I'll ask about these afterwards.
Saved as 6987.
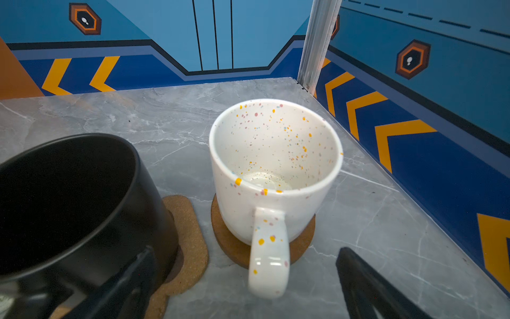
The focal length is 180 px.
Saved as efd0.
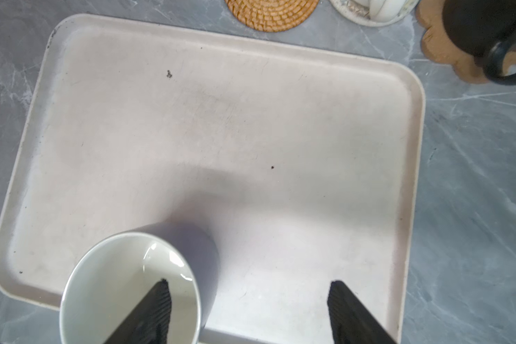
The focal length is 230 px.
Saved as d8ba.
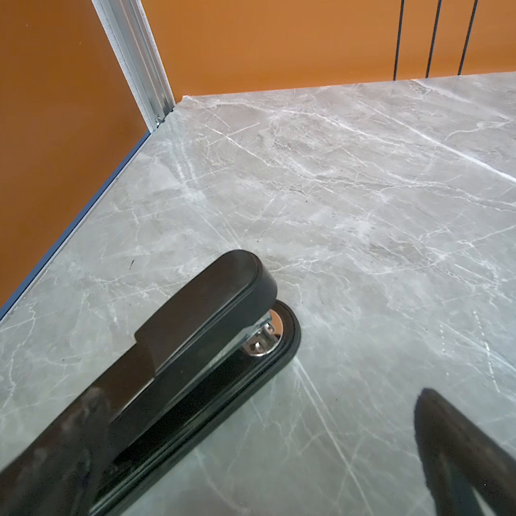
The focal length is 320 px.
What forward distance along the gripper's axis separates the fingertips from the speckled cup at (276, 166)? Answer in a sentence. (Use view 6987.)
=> Ignoring sideways offset, the speckled cup at (276, 166) is ahead of the fingertips along the gripper's pointing direction by 0.108 metres.
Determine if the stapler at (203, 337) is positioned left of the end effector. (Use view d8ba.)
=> yes
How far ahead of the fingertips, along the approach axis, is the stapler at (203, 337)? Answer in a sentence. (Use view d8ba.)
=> The approach depth from the fingertips to the stapler at (203, 337) is about 0.039 metres.
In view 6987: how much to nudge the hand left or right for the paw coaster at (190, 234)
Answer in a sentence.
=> Measured left/right from the fingertips, the paw coaster at (190, 234) sits 0.055 metres to the left.
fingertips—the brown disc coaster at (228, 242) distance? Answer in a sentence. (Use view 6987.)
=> The distance separating the brown disc coaster at (228, 242) from the fingertips is 0.078 metres.
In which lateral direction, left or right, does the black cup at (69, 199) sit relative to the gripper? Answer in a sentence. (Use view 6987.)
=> Measured against the claw, the black cup at (69, 199) lies left.
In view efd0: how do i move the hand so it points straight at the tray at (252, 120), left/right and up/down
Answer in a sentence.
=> Lining the jaws up with the tray at (252, 120) requires a translation of 0.002 metres to the right and 0.014 metres up.
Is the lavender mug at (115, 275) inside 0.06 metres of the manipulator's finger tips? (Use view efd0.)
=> no
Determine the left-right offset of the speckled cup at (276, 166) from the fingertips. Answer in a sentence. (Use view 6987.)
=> Relative to the jaws, the side-to-side position of the speckled cup at (276, 166) is 0.032 metres to the right.
